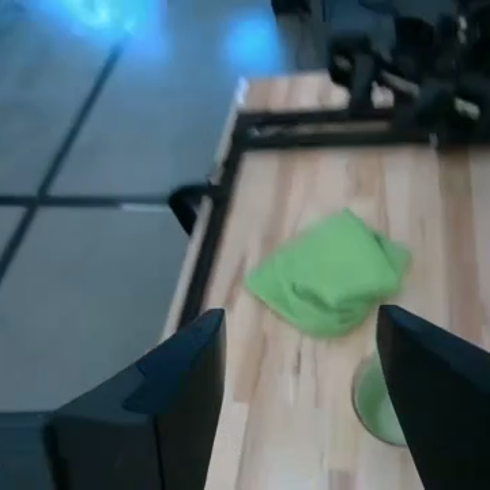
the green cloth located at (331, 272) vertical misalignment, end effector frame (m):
down: 0.158
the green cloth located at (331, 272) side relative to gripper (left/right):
right
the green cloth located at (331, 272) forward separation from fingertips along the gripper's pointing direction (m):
0.407
